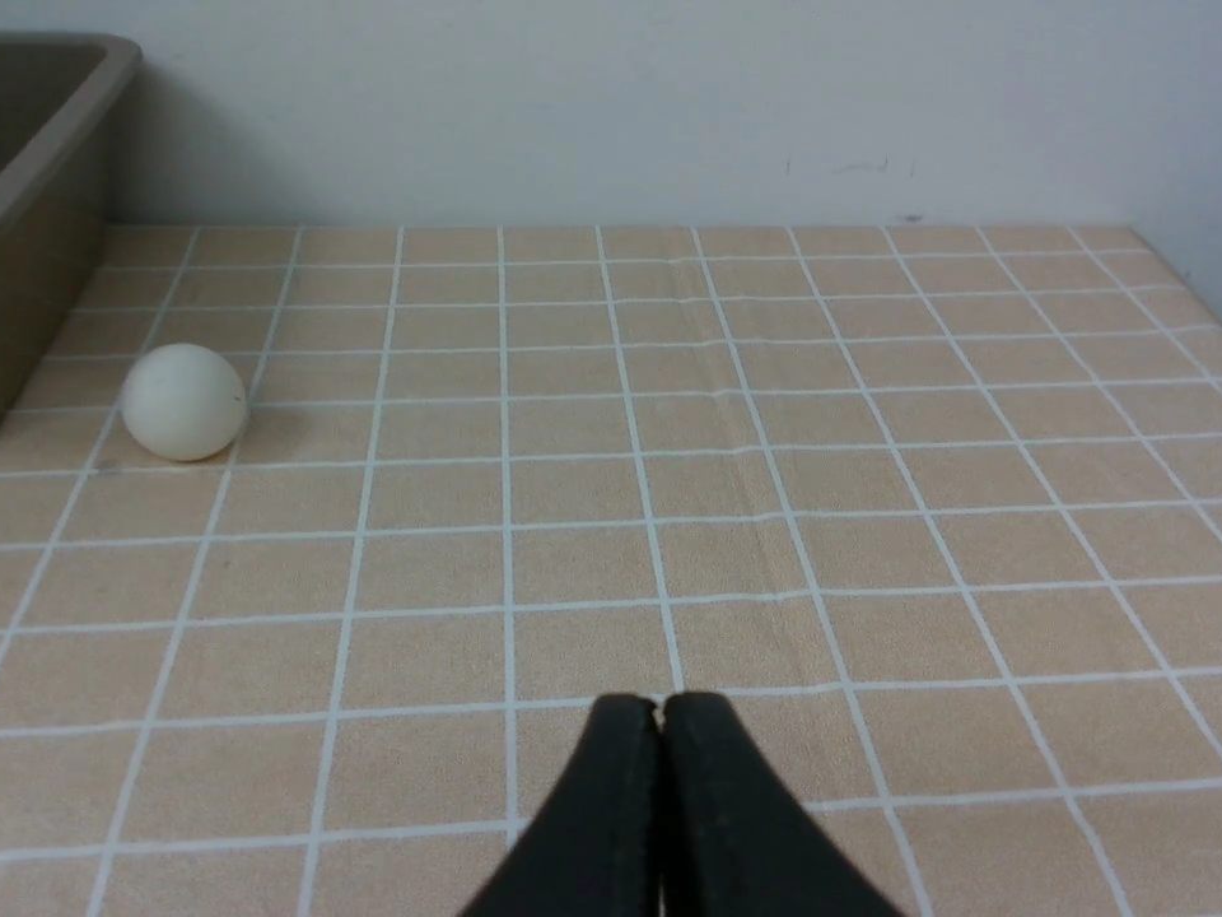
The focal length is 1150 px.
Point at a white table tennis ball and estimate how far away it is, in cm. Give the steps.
Position in the image: (181, 390)
Edge pixels: (183, 344), (183, 460)
Size in the image = 460 − 344 = 116 px
Real size ≈ 4.0 cm
Distance from the camera = focal length × real size / size in the image = 1150 × 4.0 / 116 = 39.7 cm
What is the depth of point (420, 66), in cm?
52.5
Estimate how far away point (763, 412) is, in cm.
44.1
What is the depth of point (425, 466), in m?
0.412
